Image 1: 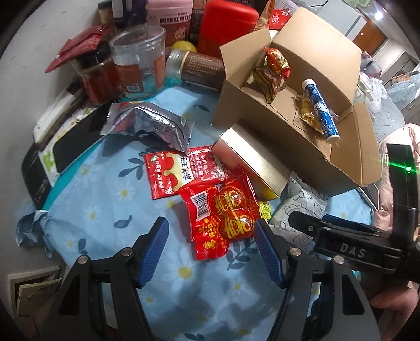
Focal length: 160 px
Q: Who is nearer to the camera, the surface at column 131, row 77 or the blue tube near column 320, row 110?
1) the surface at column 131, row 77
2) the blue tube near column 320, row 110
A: 1) the surface at column 131, row 77
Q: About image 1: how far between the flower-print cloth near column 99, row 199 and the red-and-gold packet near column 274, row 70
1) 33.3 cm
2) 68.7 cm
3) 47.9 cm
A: 1) 33.3 cm
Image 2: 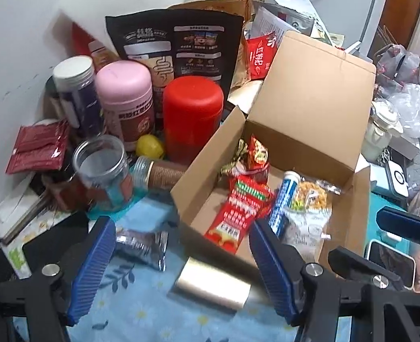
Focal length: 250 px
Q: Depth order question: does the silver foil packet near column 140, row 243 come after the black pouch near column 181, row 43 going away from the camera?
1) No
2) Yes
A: 1) No
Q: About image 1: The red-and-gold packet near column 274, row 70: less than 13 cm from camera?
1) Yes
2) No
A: 2) No
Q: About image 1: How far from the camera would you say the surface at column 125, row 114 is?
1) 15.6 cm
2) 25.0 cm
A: 1) 15.6 cm
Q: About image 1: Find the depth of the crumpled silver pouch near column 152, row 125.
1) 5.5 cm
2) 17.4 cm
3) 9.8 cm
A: 2) 17.4 cm
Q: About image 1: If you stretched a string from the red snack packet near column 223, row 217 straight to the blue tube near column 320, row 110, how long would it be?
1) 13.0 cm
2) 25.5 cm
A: 2) 25.5 cm
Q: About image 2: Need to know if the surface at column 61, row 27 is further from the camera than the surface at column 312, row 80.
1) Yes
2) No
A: 2) No
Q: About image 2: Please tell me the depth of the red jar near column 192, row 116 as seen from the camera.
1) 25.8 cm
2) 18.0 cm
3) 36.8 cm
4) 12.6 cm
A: 3) 36.8 cm
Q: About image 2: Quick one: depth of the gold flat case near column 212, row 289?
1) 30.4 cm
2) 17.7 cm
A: 1) 30.4 cm
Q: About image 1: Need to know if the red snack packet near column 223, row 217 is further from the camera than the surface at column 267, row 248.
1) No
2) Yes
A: 2) Yes
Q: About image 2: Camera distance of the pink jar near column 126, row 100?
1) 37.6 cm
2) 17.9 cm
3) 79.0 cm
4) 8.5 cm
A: 1) 37.6 cm
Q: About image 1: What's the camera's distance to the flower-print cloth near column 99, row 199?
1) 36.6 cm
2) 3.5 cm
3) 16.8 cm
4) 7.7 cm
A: 3) 16.8 cm
